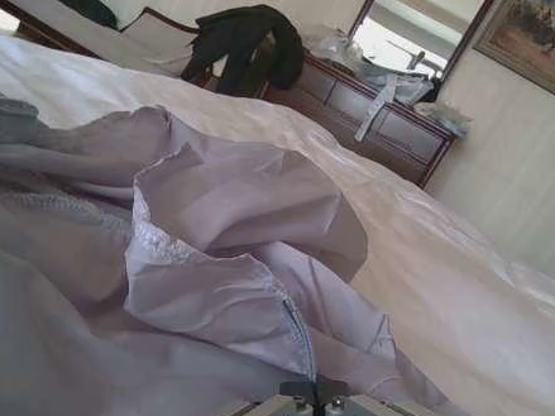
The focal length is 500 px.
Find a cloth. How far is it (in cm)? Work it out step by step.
Position in the image: (234, 32)
Edge pixels: (237, 8), (243, 75)
Apparent span = √((243 - 237)² + (75 - 8)²) = 67 px
True span ≈ 38.2 cm
Depth = focal length × true span / apparent span = 500 × 38.2 / 67 = 285.1 cm
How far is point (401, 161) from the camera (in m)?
2.925
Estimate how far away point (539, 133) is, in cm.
313.1
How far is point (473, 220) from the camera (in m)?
3.345
